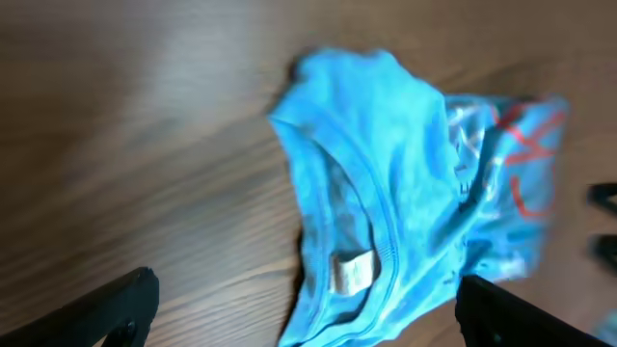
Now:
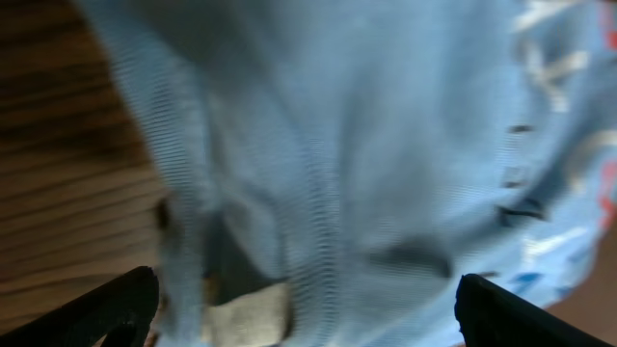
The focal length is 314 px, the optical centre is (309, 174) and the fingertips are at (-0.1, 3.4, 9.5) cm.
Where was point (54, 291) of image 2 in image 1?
[251, 282]
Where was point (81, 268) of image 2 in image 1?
[264, 267]
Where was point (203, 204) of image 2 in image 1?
[327, 219]
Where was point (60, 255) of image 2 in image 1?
[258, 260]
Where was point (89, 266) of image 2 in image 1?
[268, 266]
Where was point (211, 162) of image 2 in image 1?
[330, 198]
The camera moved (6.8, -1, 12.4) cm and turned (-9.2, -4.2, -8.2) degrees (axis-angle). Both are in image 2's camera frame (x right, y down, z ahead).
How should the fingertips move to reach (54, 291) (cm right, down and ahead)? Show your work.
Same point in image 1: (251, 282)
Lens distortion: small
Without the rotation = (251, 282) rotated by (9.2, 4.2, 8.2) degrees = (266, 220)
Disparity in x = 266 − 54 = 212 px
Pixels from centre = 266 − 309 = -43 px
Depth = (focal length × move right − pixels from centre × move ahead) ÷ disparity = (314 × 6.8 − (-43) × 12.4) ÷ 212 = (2135.2 − (-533.2)) ÷ 212 = 2668.4 ÷ 212 = 12.6 cm
Right of the camera ≈ -10.4 cm
Down from the camera ≈ 4.8 cm
Offset = (right, down, depth) − fingertips = (-10.4, 4.8, 12.6) − (-0.1, 3.4, 9.5) = (-10.3, 1.4, 3.1) cm
Between the fingers? no
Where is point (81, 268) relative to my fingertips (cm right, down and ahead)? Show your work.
Same point in image 1: (264, 267)
Lens distortion: small
Without the rotation = (264, 267) rotated by (9.2, 4.2, 8.2) degrees = (280, 208)
Disparity in x = 280 − 81 = 199 px
Pixels from centre = 280 − 309 = -29 px
Depth = (focal length × move right − pixels from centre × move ahead) ÷ disparity = (314 × 6.8 − (-29) × 12.4) ÷ 199 = (2135.2 − (-359.6)) ÷ 199 = 2494.8 ÷ 199 = 12.5 cm
Right of the camera ≈ -9.2 cm
Down from the camera ≈ 3.8 cm
Offset = (right, down, depth) − fingertips = (-9.2, 3.8, 12.5) − (-0.1, 3.4, 9.5) = (-9.1, 0.4, 3.0) cm
Between the fingers? no
